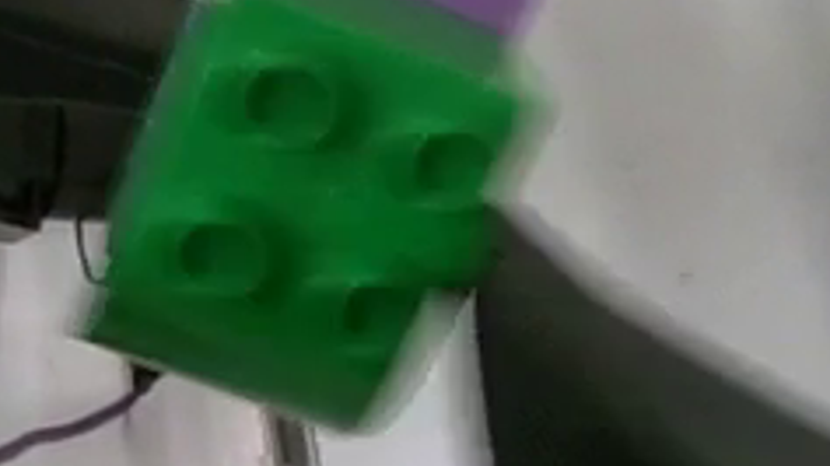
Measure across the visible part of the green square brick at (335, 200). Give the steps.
Physical span ≈ 3.4 cm
Endpoints: (143, 128), (484, 256)
Apparent span = √((484 - 143)² + (256 - 128)²) = 364 px
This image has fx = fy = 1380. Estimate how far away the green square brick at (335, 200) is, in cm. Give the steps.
Depth = focal length × physical span / apparent span = 1380 × 3.4 / 364 = 12.9 cm
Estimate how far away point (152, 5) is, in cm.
21.2
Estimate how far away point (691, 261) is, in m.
0.38
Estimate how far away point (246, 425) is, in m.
0.57
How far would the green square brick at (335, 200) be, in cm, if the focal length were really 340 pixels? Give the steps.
Depth = focal length × physical span / apparent span = 340 × 3.4 / 364 = 3.2 cm
